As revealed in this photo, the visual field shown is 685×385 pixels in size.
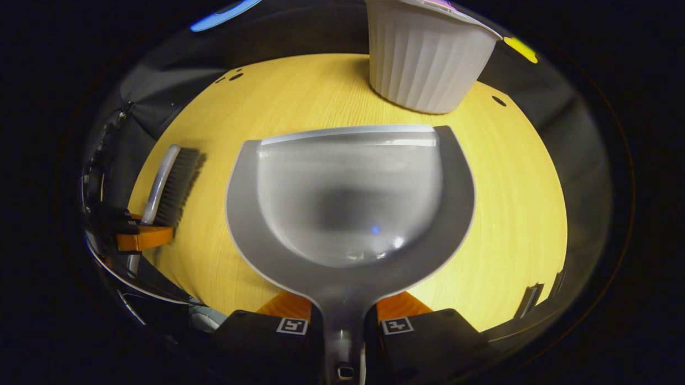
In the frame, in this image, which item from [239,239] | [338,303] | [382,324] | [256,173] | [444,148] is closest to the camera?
[382,324]

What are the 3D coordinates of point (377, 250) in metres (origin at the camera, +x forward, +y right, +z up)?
(0.138, 0.029, -0.054)

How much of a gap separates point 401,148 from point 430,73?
5.68 inches

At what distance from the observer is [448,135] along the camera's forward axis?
14.1cm

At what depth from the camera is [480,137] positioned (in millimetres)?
214

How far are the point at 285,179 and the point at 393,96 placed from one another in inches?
8.44

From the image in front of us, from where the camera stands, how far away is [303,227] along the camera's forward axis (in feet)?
0.501

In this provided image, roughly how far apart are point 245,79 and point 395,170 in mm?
491

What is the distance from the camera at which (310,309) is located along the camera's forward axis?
81mm

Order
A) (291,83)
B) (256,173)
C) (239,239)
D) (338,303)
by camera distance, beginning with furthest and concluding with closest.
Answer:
(291,83), (256,173), (239,239), (338,303)

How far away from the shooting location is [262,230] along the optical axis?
5.70 inches

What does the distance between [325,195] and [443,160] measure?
0.385ft

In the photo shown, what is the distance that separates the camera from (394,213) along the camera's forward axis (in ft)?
0.479

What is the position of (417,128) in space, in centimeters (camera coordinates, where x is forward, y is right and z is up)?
(15.2, 7.2, 7.1)

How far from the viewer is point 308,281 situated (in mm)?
111

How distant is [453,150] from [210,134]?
0.373 metres

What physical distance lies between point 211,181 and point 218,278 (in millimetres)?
148

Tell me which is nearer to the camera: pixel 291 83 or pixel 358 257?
pixel 358 257

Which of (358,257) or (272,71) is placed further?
(272,71)

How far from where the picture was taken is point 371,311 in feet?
0.259

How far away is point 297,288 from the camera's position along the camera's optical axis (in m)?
0.101

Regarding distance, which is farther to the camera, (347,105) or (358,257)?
(347,105)

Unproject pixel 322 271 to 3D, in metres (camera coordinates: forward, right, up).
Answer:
(0.128, -0.016, -0.071)
